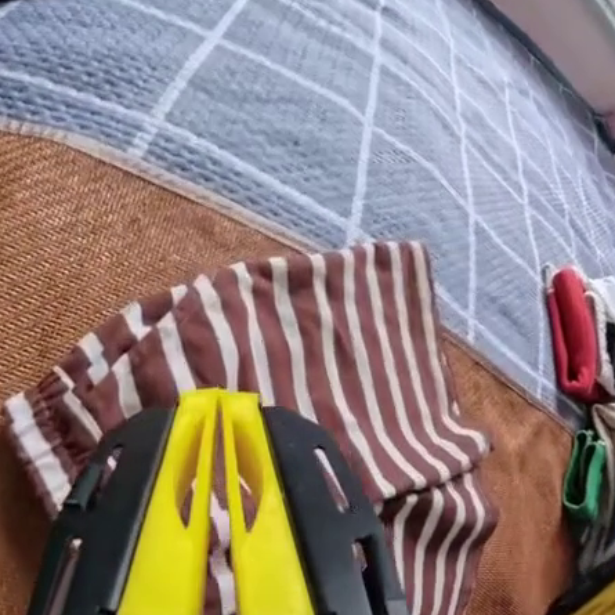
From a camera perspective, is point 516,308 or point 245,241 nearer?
point 245,241

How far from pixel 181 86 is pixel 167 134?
0.271 feet

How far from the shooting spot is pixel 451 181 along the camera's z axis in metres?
0.680

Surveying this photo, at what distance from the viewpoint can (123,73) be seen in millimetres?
356

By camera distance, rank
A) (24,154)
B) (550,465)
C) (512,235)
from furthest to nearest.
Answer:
(512,235) → (550,465) → (24,154)

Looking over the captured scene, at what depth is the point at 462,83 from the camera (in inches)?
36.30

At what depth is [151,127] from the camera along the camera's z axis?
0.356 m

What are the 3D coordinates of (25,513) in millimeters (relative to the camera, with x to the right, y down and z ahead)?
(-198, 140, 198)

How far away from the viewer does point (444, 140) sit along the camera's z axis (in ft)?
2.372

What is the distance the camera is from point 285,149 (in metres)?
0.456

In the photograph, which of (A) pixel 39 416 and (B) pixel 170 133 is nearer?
(A) pixel 39 416

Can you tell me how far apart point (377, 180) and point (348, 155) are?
0.053 meters

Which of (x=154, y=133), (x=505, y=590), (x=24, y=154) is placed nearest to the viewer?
(x=24, y=154)

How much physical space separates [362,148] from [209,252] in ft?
1.024

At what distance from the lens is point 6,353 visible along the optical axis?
226mm

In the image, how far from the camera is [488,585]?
18.62 inches

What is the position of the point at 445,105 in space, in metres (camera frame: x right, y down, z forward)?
(0.313, -0.444, 0.793)

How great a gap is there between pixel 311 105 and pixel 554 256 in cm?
73.9

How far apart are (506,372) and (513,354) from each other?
0.048m

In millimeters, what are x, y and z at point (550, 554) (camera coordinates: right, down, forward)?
(522, 449, 606)

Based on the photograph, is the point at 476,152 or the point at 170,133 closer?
the point at 170,133

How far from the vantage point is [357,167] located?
0.523 m

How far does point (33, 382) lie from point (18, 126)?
0.240m
